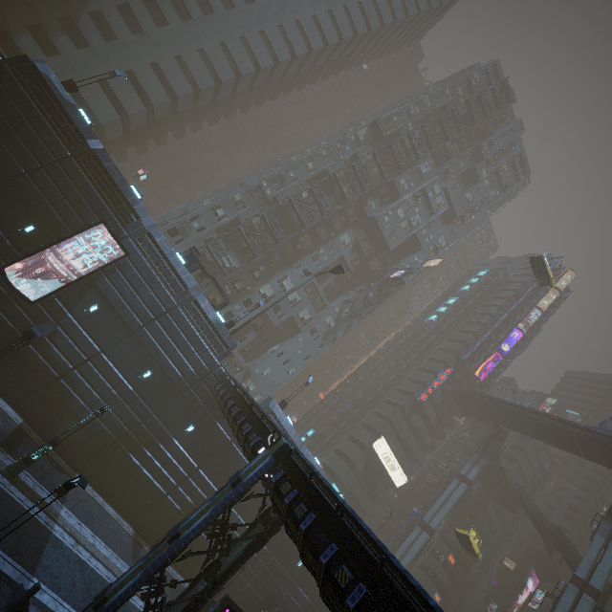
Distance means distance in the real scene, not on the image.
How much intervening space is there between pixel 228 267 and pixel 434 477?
189 ft

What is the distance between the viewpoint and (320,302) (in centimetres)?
4666

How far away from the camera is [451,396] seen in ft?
182

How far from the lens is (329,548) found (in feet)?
28.8

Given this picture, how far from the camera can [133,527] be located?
23375mm

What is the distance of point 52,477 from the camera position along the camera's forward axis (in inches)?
747

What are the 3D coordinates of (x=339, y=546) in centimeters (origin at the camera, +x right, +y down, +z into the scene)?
(100, 712, 905)

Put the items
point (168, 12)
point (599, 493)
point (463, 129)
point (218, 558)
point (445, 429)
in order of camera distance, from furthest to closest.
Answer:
point (599, 493) → point (445, 429) → point (463, 129) → point (168, 12) → point (218, 558)

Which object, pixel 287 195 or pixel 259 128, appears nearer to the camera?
pixel 287 195

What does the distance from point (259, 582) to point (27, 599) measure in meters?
22.1

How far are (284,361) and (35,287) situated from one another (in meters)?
29.3

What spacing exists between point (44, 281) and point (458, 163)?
210 ft

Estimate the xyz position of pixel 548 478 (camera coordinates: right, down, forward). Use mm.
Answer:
(55057, 39202, 69500)

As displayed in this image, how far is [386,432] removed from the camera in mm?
49031

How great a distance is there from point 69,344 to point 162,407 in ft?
25.6

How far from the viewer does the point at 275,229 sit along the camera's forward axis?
39219 millimetres

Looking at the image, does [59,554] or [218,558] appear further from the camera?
[59,554]

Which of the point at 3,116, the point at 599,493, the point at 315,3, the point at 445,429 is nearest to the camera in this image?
the point at 3,116

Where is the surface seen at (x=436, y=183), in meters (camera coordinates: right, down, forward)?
(21.66, -20.39, 50.78)

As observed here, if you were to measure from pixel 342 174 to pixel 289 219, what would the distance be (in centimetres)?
1123

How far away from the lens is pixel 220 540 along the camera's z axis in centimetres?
1258

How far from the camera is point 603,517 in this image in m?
34.7

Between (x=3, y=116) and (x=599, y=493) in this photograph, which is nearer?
(x=3, y=116)
